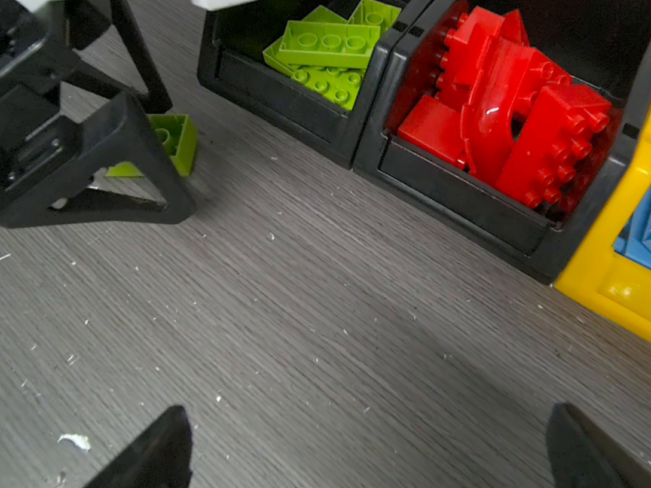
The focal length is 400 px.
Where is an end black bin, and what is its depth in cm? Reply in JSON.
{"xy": [599, 8], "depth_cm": 25.9}
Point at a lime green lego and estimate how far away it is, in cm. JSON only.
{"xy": [173, 127], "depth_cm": 26.4}
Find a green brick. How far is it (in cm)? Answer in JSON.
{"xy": [317, 43], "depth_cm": 26.2}
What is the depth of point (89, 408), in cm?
19.8
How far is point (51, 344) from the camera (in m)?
0.21
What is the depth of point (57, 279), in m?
0.23
